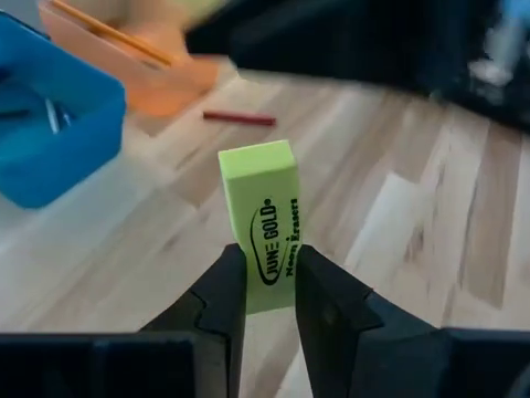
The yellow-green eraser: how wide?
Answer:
The width of the yellow-green eraser is 1.9 centimetres.
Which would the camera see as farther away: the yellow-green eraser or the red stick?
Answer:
Of the yellow-green eraser and the red stick, the one sitting further away is the red stick.
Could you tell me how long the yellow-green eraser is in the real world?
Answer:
The longest visible dimension of the yellow-green eraser is 5.0 centimetres.
